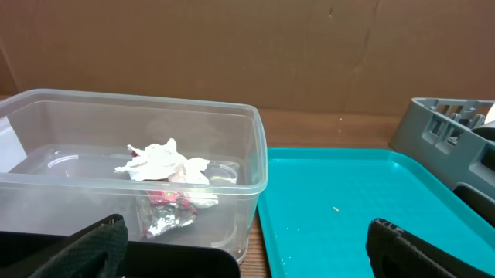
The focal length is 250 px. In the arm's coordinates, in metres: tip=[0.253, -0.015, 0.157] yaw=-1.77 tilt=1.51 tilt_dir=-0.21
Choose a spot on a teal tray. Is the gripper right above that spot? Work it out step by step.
Teal tray: at (370, 184)
Going straight down, the gripper lands: below the picture
Offset right in the picture ~ 0.213 m
Offset up in the picture ~ 0.245 m
Picture right, in the arm's axes = (cos(yaw), sin(yaw)) = (cos(-1.77), sin(-1.77)) = (-0.198, -0.980)
Picture up, in the arm's axes = (-sin(yaw), cos(yaw)) = (0.980, -0.198)
Move = offset right * picture right + offset up * picture up = 0.213 * (-0.198, -0.980) + 0.245 * (0.980, -0.198) = (0.198, -0.257) m
Goal = tip + move = (0.253, -0.015) + (0.198, -0.257) = (0.451, -0.272) m
Length of the move = sqrt(0.198**2 + (-0.257)**2) = 0.324 m
Lined up (within 0.02 m)? 0.324 >= 0.02, so no
